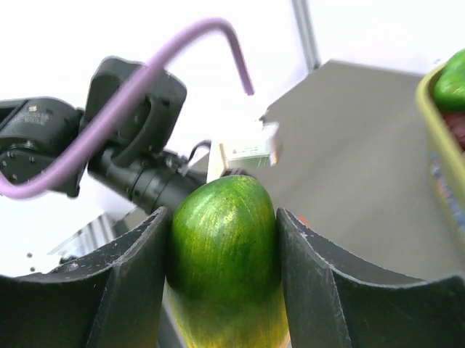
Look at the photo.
How far away from the viewer does the fruit seen at (223, 272) sit?

110 mm.

Which way must you shift to be aligned with the green pepper: left or right?

Right.

Along the line the hand is pointing, how far ahead of the fingertips does the green pepper lie?

204 mm.

